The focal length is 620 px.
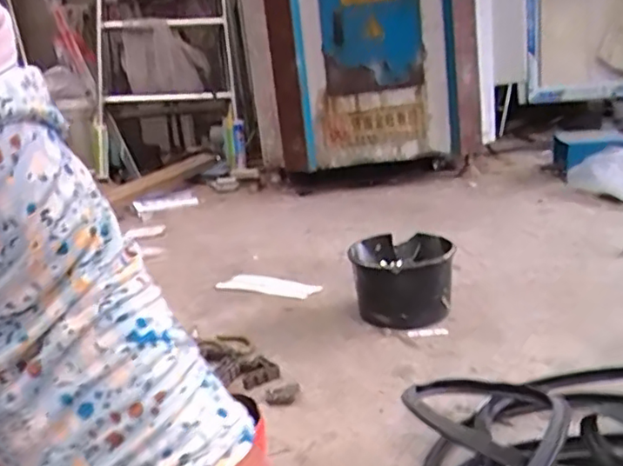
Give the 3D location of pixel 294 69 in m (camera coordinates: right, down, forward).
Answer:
(-0.057, -0.553, 2.100)

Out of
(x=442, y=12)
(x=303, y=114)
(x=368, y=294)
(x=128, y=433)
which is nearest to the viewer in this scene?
(x=128, y=433)

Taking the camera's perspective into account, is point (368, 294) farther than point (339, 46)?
No

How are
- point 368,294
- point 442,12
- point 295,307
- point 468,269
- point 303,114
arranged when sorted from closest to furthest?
point 368,294, point 295,307, point 468,269, point 303,114, point 442,12

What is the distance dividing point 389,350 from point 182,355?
0.757 meters

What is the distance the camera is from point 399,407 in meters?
0.795

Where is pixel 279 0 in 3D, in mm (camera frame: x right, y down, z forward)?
(-106, -774, 2069)

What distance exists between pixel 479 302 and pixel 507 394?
0.418 metres

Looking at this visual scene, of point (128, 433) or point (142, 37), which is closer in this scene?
point (128, 433)

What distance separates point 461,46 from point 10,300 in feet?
8.027

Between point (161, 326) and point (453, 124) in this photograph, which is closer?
point (161, 326)

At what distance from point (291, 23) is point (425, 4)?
22.16 inches

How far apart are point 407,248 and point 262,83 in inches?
50.91

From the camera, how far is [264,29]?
2.165 m

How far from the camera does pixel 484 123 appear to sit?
2825 millimetres

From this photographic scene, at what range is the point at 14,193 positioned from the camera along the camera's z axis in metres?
0.213

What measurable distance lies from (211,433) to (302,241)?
4.630 feet

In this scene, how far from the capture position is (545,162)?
105.74 inches

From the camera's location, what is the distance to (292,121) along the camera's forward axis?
7.039ft

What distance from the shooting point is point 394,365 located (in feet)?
3.044

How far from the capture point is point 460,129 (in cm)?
256.5

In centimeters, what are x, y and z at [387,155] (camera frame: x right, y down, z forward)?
(28.1, -28.7, 229.4)

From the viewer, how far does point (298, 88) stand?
2.112 metres
